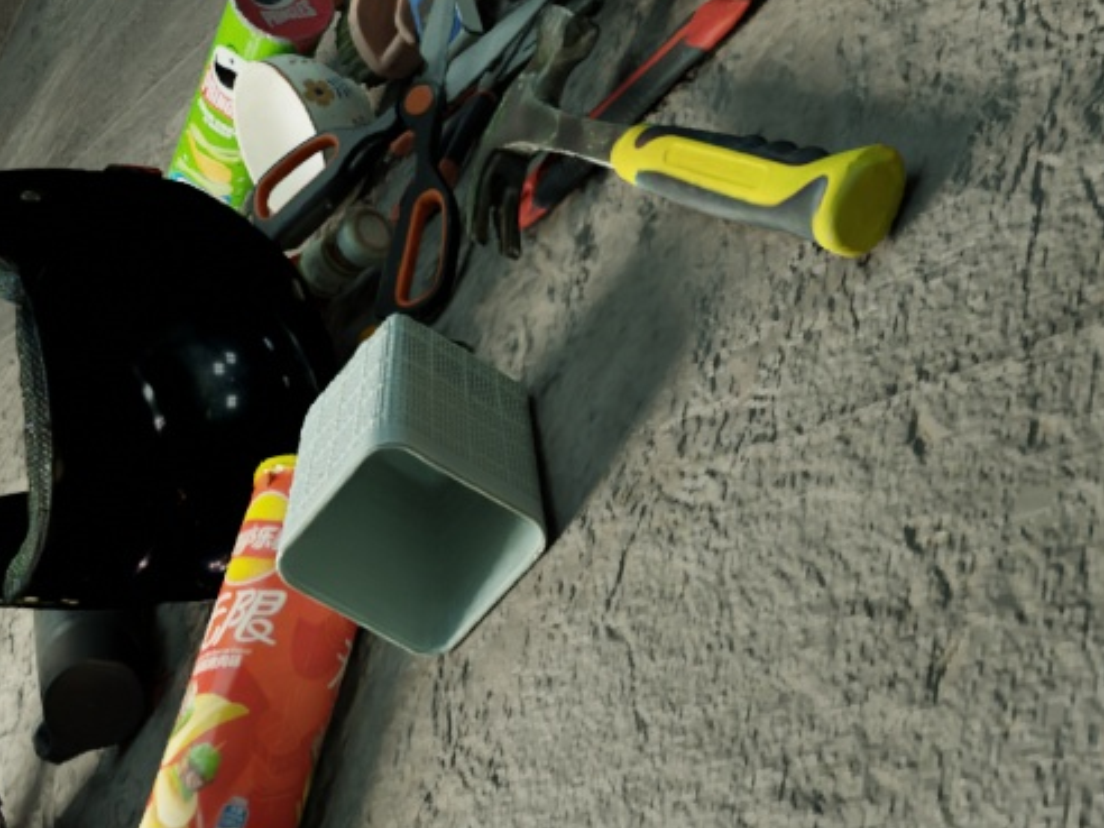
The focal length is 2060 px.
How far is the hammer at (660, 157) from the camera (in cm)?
89.2
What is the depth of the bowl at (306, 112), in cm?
132.9
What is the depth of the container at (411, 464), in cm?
90.5
